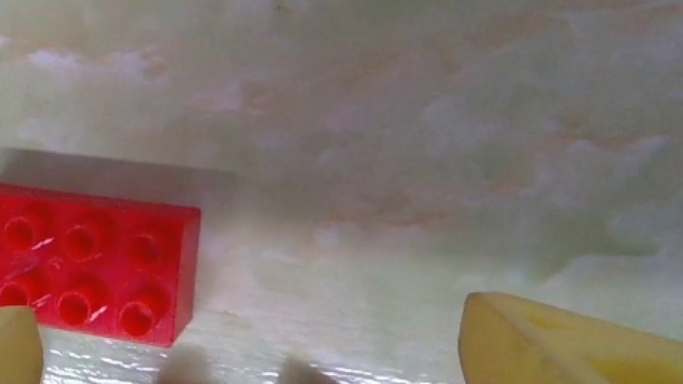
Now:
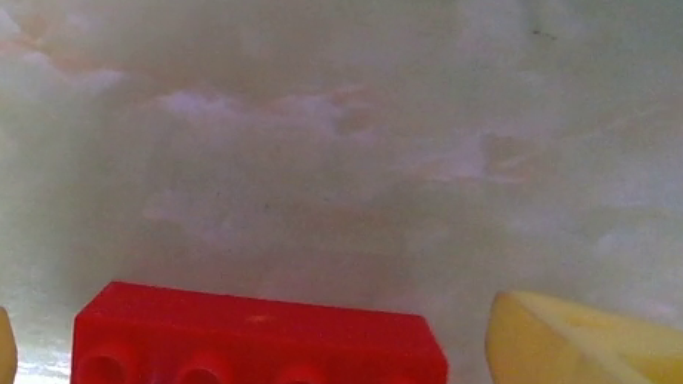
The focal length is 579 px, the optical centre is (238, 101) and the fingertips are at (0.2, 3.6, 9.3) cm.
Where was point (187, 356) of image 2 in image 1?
[14, 213]
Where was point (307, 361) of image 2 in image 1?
[89, 217]
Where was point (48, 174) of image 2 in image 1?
out of view
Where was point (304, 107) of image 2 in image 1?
[123, 60]
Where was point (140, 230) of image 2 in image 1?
[15, 145]
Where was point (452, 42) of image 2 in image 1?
[221, 15]
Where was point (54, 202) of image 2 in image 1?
out of view
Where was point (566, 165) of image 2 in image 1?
[298, 101]
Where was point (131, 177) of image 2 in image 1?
[10, 109]
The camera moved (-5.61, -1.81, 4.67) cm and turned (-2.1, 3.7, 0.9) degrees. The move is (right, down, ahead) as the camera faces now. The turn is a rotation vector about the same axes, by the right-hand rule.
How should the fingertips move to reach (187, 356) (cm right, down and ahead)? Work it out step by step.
In image 1: (14, 213)
Lens distortion: small
Corrected for the turn = (14, 213) rotated by (2.1, -3.7, -0.9) degrees = (-27, 198)
Parallax in x = -27 - 187 = -214 px
Pixels from centre = -27 - 238 = -265 px
Depth = (focal length * move right - pixels from centre * move ahead) / parallax = (579 * (-5.61) - (-265) * 4.67) / (-214) = (-3248.19 - (-1237.55)) / (-214) = -2010.64 / (-214) = 9.4 cm
Right of the camera = (x - centre x) * depth / focal length = (187 - 238) * 9.4 / 579 = -0.8 cm
Down from the camera = (y - centre y) * depth / focal length = (356 - 101) * 9.4 / 579 = 4.1 cm
From the fingertips = (right, down, depth) - fingertips = (-0.8, 4.1, 9.4) - (0.2, 3.6, 9.3) = (-1.0, 0.5, 0.1) cm
Would closing now pinch that exact spot? yes
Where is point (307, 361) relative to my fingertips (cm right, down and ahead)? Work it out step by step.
In image 1: (89, 217)
Lens distortion: small
Corrected for the turn = (89, 217) rotated by (2.1, -3.7, -0.9) degrees = (51, 200)
Parallax in x = 51 - 307 = -256 px
Pixels from centre = 51 - 238 = -187 px
Depth = (focal length * move right - pixels from centre * move ahead) / parallax = (579 * (-5.61) - (-187) * 4.67) / (-256) = (-3248.19 - (-873.29)) / (-256) = -2374.9 / (-256) = 9.3 cm
Right of the camera = (x - centre x) * depth / focal length = (307 - 238) * 9.3 / 579 = 1.1 cm
Down from the camera = (y - centre y) * depth / focal length = (361 - 101) * 9.3 / 579 = 4.2 cm
From the fingertips = (right, down, depth) - fingertips = (1.1, 4.2, 9.3) - (0.2, 3.6, 9.3) = (0.9, 0.6, 0.0) cm
Would closing now pinch that exact spot? yes
